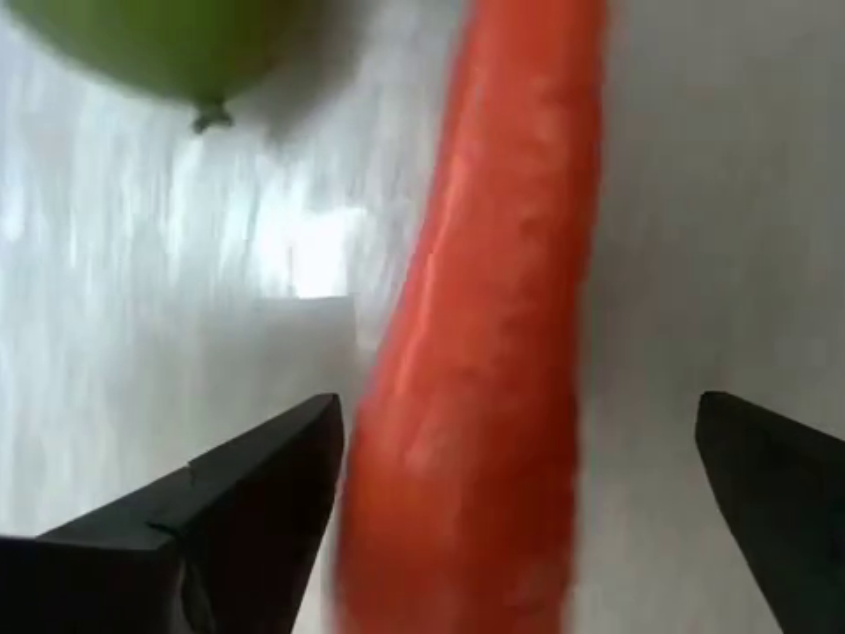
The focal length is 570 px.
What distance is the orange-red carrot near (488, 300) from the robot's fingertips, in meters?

0.025 meters

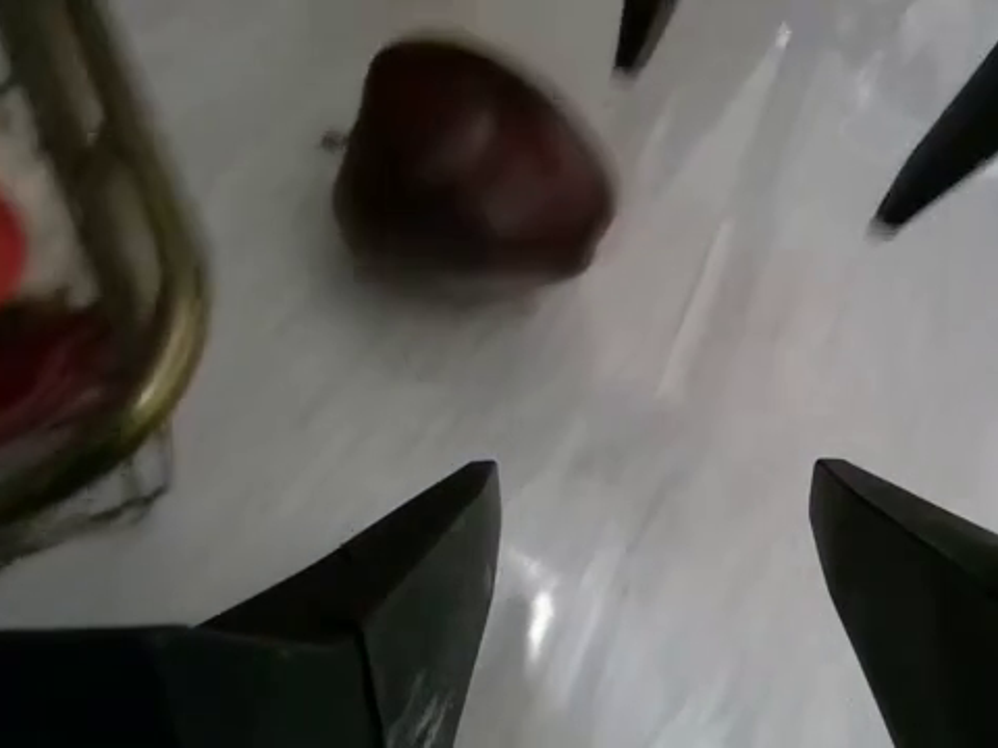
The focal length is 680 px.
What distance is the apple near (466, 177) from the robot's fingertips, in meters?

0.095 meters

